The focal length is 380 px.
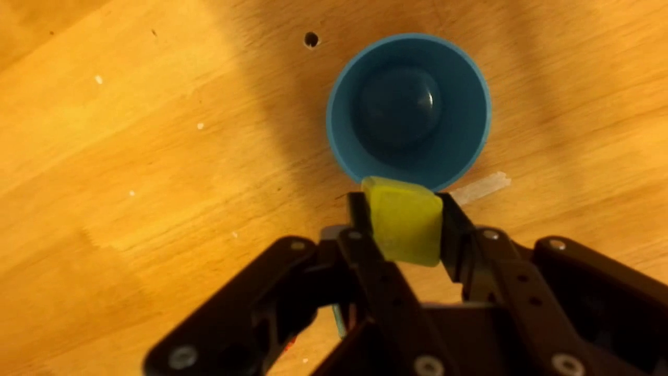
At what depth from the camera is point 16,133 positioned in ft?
1.183

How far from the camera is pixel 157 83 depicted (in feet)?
1.082

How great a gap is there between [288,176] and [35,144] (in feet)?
0.808

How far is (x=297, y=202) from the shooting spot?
0.334m

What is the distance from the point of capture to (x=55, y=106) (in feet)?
1.141

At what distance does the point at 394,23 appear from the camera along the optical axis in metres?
0.281

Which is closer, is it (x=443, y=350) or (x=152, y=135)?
(x=443, y=350)

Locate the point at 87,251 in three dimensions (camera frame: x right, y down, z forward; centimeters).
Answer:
(-24.7, 6.2, 38.1)

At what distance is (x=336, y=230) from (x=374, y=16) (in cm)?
20.6

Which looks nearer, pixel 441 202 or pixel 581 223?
pixel 441 202

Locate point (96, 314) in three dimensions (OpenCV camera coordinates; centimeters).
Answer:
(-24.7, 12.9, 39.5)

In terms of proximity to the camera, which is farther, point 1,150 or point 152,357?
point 1,150

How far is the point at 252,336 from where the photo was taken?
0.088 metres

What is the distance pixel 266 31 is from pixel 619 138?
27.4 cm

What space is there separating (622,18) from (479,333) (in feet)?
0.881

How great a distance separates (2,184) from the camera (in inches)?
14.84

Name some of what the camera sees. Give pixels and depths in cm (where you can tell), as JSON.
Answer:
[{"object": "blue cup", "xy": [467, 130]}, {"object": "small yellow cube", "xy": [405, 224], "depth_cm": 15.5}]

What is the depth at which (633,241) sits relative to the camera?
0.291 metres
